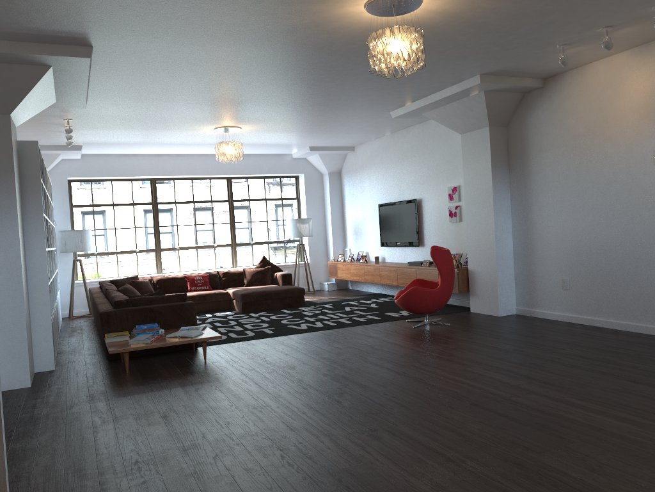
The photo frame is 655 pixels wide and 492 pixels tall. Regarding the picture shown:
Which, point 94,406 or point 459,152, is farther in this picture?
point 459,152

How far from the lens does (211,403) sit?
4420mm

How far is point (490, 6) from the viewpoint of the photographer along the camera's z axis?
4.53m

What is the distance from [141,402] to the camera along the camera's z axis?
15.0ft

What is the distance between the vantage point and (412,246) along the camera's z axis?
10.0 meters

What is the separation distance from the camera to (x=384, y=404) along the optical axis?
4.14 m

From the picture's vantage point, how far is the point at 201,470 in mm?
3162

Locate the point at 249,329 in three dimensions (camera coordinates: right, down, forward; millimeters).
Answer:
(-1073, 1143, 7769)

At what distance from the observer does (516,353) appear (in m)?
5.45

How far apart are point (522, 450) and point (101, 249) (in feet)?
31.6

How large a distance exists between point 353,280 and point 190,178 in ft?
13.0

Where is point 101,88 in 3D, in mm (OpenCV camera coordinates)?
(-2465, -1719, 6184)

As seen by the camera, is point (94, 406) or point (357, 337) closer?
point (94, 406)

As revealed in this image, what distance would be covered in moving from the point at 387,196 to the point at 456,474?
8.05 metres

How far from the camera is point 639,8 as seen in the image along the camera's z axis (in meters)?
4.76

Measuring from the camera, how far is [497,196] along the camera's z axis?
25.0 ft

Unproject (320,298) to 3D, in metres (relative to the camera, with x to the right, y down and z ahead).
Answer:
(-0.14, 1.01, 10.86)

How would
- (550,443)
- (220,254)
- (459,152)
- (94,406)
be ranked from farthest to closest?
(220,254) > (459,152) > (94,406) > (550,443)

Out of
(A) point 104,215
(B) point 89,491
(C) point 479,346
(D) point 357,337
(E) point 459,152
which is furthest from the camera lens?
(A) point 104,215

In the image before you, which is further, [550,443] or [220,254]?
[220,254]

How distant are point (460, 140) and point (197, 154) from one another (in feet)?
17.8

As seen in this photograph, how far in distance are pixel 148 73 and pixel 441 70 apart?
314 cm

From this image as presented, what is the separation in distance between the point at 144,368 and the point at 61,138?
4861mm
